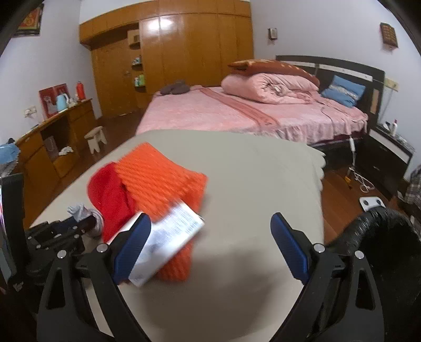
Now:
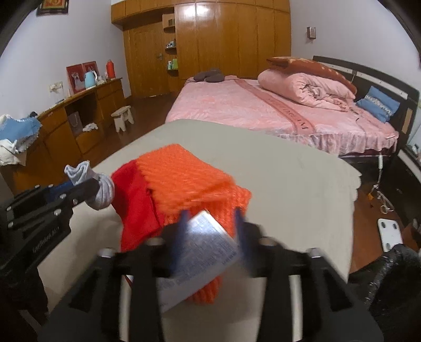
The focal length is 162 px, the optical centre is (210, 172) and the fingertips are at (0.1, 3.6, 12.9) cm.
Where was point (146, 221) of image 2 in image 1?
[119, 212]
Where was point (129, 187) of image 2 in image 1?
[105, 187]
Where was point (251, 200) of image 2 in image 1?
[208, 183]
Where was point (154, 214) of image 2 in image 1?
[127, 204]
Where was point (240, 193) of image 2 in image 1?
[199, 178]
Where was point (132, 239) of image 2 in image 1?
[108, 226]
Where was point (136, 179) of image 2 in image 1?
[111, 180]
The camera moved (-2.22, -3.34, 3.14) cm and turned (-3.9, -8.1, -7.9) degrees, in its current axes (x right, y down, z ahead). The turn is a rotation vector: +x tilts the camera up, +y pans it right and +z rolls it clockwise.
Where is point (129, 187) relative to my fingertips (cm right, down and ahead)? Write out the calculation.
In image 1: (105, 187)
Lens distortion: noticeable, but triangulation still works here
With the camera's turn undone = (105, 187) rotated by (3.9, 8.1, 7.9) degrees = (135, 163)
Parallax in y = 163 - 187 = -24 px
Pixels from centre = 163 - 172 = -9 px
Depth = (focal length × move down - pixels from centre × move ahead) / parallax = (162 × (-3.34) - (-9) × 3.14) / (-24) = (-541.08 - (-28.26)) / (-24) = -512.82 / (-24) = 21.4 cm
Right of the camera ≈ -11.9 cm
Down from the camera ≈ 2.1 cm
Offset = (right, down, depth) - fingertips = (-11.9, 2.1, 21.4) - (0.1, 3.6, 12.9) = (-12.0, -1.5, 8.5) cm
Between the fingers? no
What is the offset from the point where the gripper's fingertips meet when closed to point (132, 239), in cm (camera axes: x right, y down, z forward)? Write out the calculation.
In image 1: (108, 226)
Lens distortion: noticeable, but triangulation still works here
With the camera's turn undone = (108, 226) rotated by (3.9, 8.1, 7.9) degrees = (134, 199)
Parallax in y = 199 - 239 = -40 px
Pixels from centre = 199 - 172 = 27 px
Depth = (focal length × move down - pixels from centre × move ahead) / parallax = (162 × (-3.34) - 27 × 3.14) / (-40) = (-541.08 - 84.78) / (-40) = -625.86 / (-40) = 15.6 cm
Right of the camera ≈ -8.8 cm
Down from the camera ≈ 7.6 cm
Offset = (right, down, depth) - fingertips = (-8.8, 7.6, 15.6) - (0.1, 3.6, 12.9) = (-8.9, 4.0, 2.7) cm
Between the fingers? no
